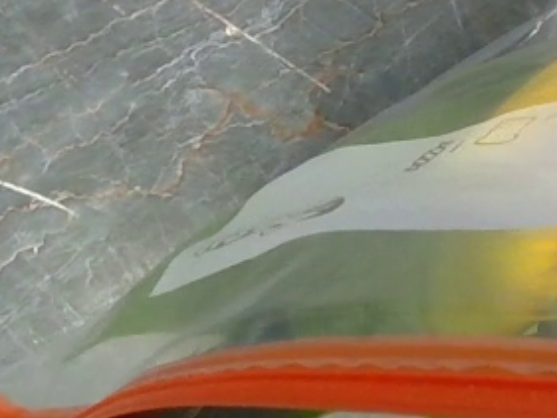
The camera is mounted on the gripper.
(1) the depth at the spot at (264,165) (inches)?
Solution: approximately 10.0 inches
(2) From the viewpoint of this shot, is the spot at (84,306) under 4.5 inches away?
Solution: no
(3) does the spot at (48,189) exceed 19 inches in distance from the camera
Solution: no
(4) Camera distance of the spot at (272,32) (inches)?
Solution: approximately 9.9 inches
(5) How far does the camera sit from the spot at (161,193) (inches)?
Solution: approximately 10.1 inches
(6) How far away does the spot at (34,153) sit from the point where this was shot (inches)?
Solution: approximately 10.2 inches
